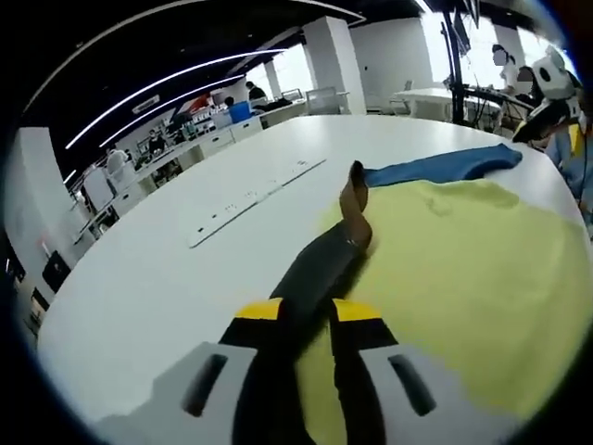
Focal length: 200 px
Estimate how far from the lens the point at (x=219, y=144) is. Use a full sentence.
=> The depth of the point at (x=219, y=144) is 1.84 m.
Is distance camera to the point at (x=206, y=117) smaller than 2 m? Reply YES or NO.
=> NO
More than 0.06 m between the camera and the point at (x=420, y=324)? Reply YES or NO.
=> YES
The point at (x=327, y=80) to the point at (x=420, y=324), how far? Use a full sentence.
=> The point at (x=327, y=80) and the point at (x=420, y=324) sit about 4.68 m from each other.
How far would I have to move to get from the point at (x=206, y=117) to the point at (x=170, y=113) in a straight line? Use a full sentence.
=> Between the point at (x=206, y=117) and the point at (x=170, y=113), the distance is 1.38 m.
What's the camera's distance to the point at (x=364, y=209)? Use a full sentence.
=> The point at (x=364, y=209) is at a depth of 0.22 m.
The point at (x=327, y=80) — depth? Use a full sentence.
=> The z-distance from the camera to the point at (x=327, y=80) is 3.54 m.
